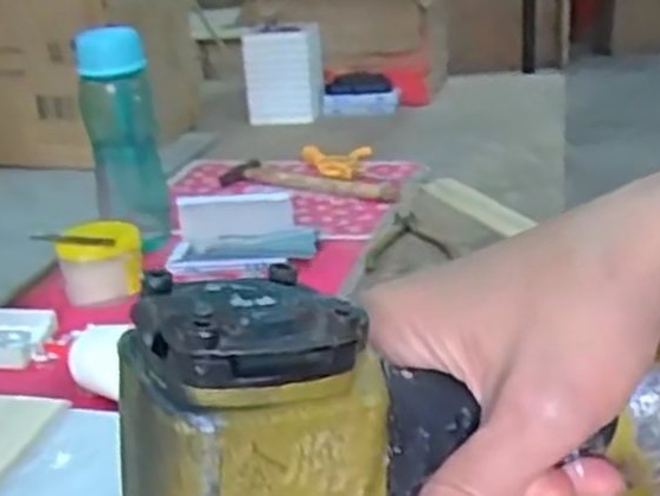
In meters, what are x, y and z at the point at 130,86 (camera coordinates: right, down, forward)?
(-0.210, -0.170, 0.945)

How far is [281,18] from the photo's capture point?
1.554m

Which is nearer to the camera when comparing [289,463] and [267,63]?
[289,463]

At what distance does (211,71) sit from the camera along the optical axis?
2401 mm

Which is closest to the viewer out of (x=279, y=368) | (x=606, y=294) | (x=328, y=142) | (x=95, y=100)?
(x=279, y=368)

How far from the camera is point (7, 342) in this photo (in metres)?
0.815

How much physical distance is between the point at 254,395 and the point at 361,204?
2.869 feet

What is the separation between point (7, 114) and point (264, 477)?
117.6cm

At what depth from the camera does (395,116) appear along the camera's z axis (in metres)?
1.474

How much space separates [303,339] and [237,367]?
0.018m

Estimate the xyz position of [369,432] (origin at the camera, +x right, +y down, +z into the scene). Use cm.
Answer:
(1.0, 4.5, 22.0)

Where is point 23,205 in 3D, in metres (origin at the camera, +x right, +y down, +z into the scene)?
(-0.387, -0.053, 1.130)

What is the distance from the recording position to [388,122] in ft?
4.767

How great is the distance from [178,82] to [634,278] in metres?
1.202

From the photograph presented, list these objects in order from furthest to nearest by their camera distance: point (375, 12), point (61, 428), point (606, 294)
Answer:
1. point (375, 12)
2. point (61, 428)
3. point (606, 294)

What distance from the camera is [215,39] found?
7.794ft

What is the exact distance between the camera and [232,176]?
47.70 inches

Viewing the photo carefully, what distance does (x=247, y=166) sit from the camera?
122.0 centimetres

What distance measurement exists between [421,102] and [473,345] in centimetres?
133.0

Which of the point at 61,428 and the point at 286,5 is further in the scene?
the point at 286,5

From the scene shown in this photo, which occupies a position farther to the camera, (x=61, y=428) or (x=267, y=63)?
(x=267, y=63)

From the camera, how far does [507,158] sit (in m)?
1.218
